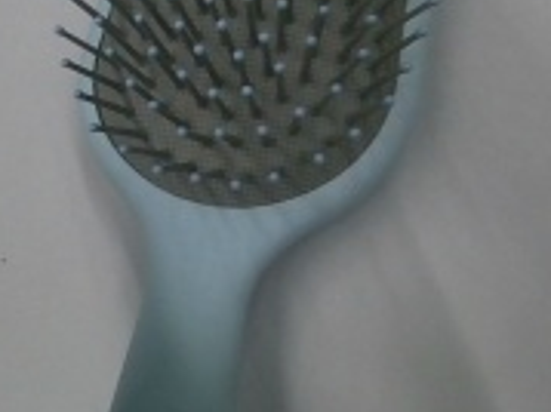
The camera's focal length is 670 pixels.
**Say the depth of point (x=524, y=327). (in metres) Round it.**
0.14

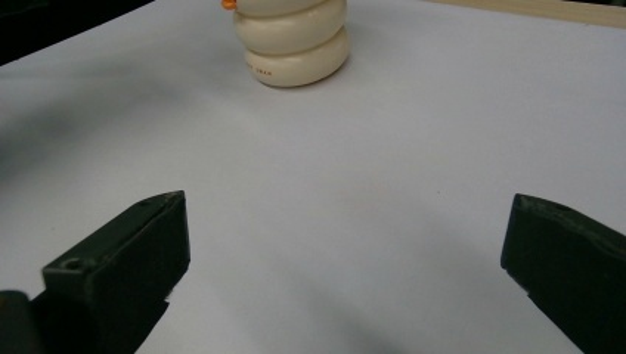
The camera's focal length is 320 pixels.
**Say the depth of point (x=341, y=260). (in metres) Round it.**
0.18

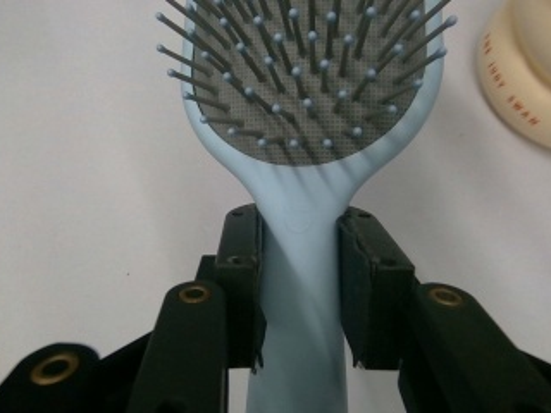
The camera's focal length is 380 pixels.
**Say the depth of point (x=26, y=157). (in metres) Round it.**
0.20

